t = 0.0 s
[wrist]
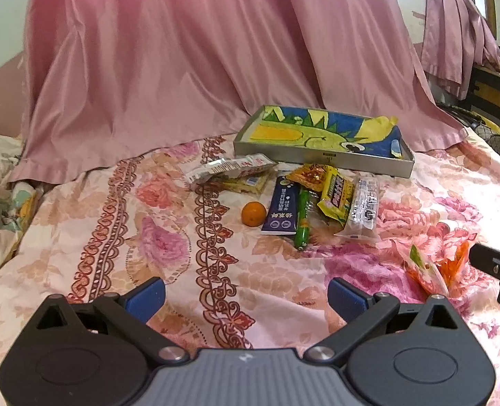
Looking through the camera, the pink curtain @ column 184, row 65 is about 24.1 inches away.
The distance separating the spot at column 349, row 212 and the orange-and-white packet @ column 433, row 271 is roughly 5.3 inches.
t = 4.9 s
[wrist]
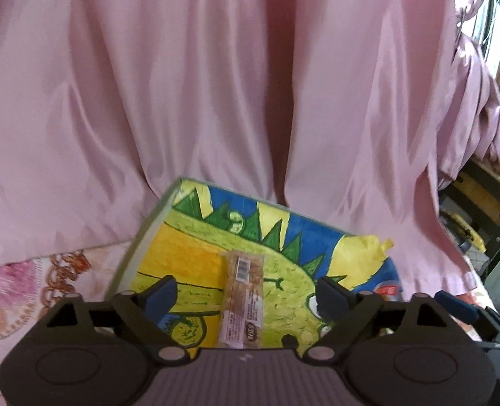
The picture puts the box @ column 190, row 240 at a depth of 12.2 inches.
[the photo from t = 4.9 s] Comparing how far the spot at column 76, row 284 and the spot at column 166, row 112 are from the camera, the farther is the spot at column 166, row 112.
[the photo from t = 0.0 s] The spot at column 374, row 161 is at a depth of 16.4 inches.
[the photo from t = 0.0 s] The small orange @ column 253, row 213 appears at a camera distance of 13.2 inches.
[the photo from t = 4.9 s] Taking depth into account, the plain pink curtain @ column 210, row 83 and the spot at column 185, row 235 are 8.1 inches apart.
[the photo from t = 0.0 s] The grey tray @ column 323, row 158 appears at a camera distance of 17.4 inches.
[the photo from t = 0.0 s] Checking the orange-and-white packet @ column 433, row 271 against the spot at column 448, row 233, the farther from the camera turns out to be the spot at column 448, row 233.
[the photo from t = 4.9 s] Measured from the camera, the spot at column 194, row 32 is 10.2 inches away.
